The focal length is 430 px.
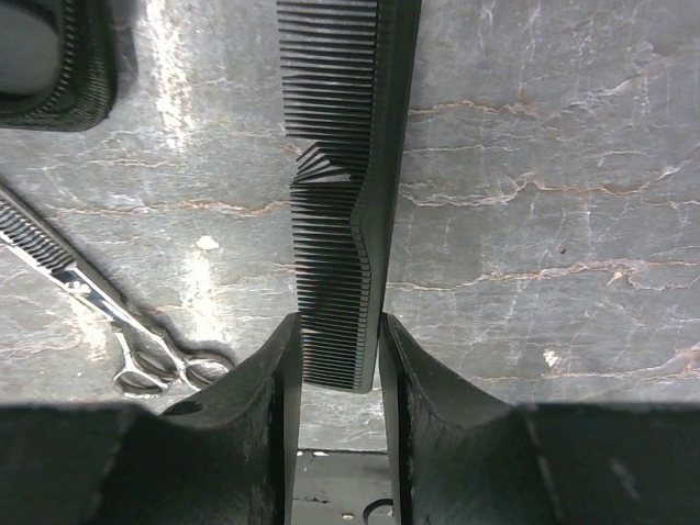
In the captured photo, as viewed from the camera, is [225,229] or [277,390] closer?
[277,390]

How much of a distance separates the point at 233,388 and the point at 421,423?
38 mm

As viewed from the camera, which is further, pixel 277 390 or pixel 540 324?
pixel 540 324

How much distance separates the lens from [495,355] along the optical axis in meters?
0.20

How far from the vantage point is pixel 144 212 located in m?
0.14

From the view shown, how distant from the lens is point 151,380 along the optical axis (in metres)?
0.21

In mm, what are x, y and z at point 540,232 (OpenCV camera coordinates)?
(68, -11, 154)

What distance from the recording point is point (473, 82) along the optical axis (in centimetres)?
11.9

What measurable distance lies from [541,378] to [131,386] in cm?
20.2

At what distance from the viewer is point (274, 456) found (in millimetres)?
82

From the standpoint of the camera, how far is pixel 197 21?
108 millimetres

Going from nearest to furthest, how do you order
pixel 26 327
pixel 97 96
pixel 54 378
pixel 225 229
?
1. pixel 97 96
2. pixel 225 229
3. pixel 26 327
4. pixel 54 378

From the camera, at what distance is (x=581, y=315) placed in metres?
0.18

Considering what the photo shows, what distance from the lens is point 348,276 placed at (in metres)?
0.13

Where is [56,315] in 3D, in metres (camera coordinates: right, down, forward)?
(-0.122, 0.022, 0.176)

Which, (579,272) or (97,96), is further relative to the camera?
(579,272)

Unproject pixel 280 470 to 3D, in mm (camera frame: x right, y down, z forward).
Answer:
(-14, 43, 88)

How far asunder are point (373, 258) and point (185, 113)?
0.07 metres

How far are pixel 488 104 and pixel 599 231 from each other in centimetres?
6.8

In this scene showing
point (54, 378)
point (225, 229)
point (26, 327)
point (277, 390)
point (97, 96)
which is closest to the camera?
point (277, 390)

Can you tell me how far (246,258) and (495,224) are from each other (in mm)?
90

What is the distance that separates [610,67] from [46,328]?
0.744ft

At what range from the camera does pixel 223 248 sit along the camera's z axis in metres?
0.16
